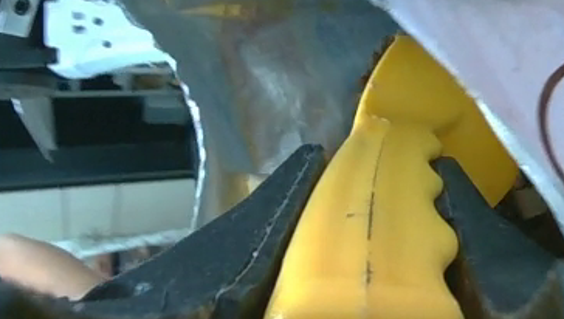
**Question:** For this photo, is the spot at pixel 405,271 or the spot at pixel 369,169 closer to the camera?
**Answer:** The nearer one is the spot at pixel 405,271.

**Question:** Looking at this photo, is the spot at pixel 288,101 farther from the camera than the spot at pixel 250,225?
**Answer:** Yes.

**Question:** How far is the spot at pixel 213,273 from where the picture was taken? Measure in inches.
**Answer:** Looks like 3.4 in.

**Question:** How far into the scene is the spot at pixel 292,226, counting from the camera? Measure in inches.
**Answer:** Looks like 4.1 in.

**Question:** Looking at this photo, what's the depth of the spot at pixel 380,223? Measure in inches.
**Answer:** 3.6 in from the camera.

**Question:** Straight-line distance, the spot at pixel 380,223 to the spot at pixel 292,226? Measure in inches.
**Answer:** roughly 0.7 in

